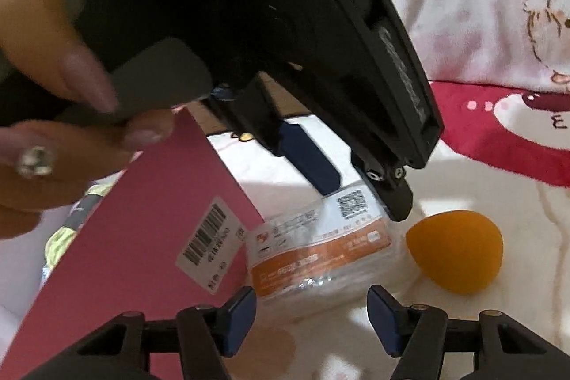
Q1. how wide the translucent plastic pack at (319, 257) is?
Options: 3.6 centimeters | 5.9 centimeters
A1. 5.9 centimeters

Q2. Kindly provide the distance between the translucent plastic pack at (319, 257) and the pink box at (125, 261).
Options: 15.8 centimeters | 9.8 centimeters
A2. 9.8 centimeters

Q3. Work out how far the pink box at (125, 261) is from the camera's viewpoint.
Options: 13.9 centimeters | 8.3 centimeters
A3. 13.9 centimeters

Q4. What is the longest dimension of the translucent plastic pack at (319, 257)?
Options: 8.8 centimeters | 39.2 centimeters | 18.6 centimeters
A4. 8.8 centimeters

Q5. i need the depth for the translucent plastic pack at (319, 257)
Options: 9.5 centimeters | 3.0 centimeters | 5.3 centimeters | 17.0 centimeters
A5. 17.0 centimeters

